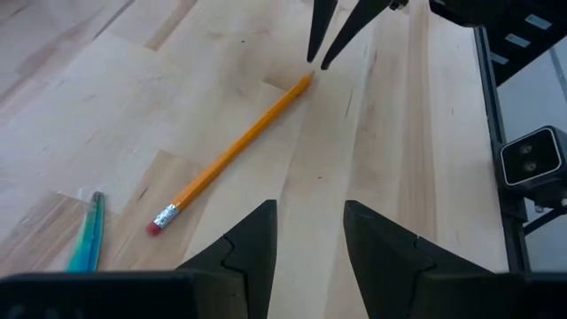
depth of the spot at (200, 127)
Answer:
207mm, roughly.
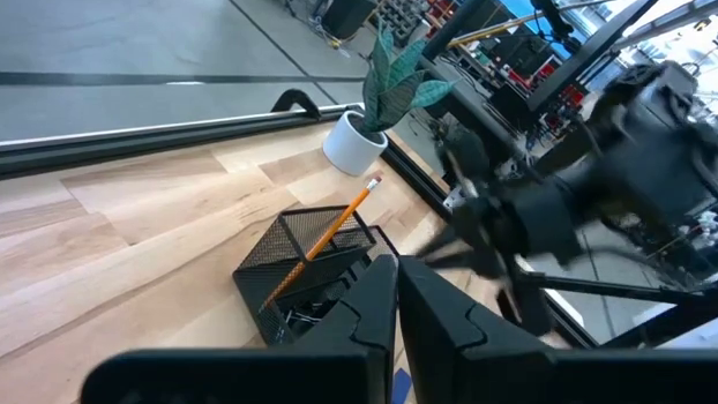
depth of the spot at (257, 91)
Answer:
2499mm, roughly.
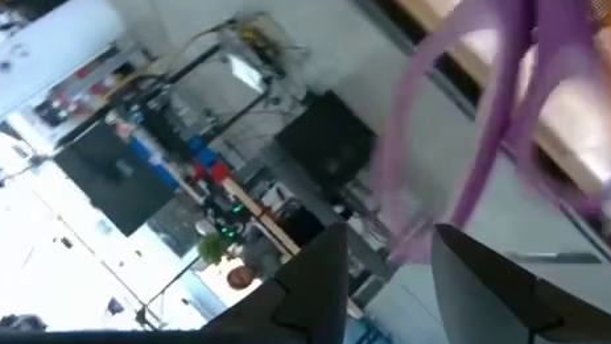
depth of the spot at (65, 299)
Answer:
3772mm, roughly.
